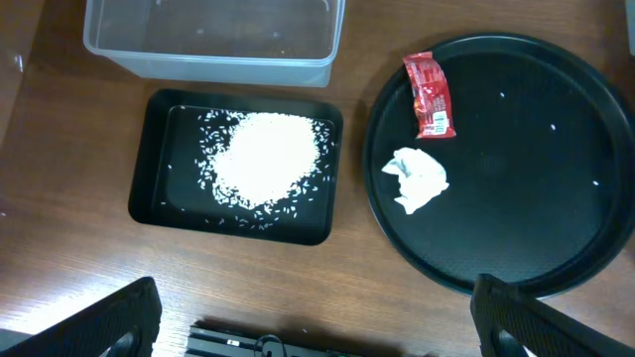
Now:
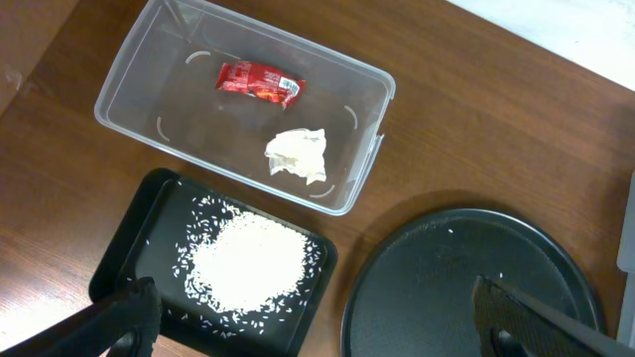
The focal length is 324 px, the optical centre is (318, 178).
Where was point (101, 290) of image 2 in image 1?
[141, 218]
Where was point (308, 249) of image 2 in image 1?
[316, 129]
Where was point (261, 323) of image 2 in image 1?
[293, 208]
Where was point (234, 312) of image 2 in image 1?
[265, 205]
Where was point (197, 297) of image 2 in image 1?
[228, 201]
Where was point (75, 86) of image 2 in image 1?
[69, 56]
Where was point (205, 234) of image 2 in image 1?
[218, 144]
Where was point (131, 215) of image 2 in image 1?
[146, 140]
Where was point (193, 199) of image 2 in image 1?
[199, 117]
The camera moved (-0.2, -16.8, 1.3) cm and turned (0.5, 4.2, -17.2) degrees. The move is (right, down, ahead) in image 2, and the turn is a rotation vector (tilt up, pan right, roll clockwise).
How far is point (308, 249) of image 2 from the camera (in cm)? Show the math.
Same point in image 1: (316, 129)
Lens distortion: small
Without the rotation = (316, 129) rotated by (-0.5, -4.2, 17.2) degrees = (307, 130)
Disparity in y = 130 - 249 = -119 px
Pixels from centre = 130 - 178 = -48 px
Depth = (focal length * move down - pixels from centre * move ahead) / disparity = (324 * (-16.8) - (-48) * 1.3) / (-119) = (-5443.2 - (-62.4)) / (-119) = -5380.8 / (-119) = 45.2 cm
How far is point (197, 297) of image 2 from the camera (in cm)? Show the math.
Same point in image 1: (228, 201)
Lens distortion: small
Without the rotation = (228, 201) rotated by (-0.5, -4.2, 17.2) degrees = (199, 172)
Disparity in y = 172 - 297 = -125 px
Pixels from centre = 172 - 178 = -6 px
Depth = (focal length * move down - pixels from centre * move ahead) / disparity = (324 * (-16.8) - (-6) * 1.3) / (-125) = (-5443.2 - (-7.8)) / (-125) = -5435.4 / (-125) = 43.5 cm
